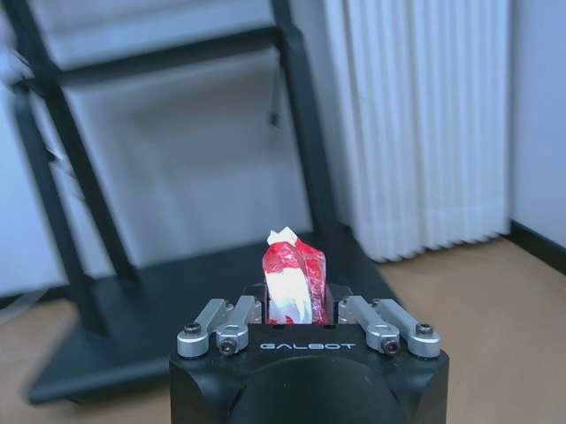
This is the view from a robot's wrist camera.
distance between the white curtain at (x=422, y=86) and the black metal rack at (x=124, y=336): 0.83 metres.
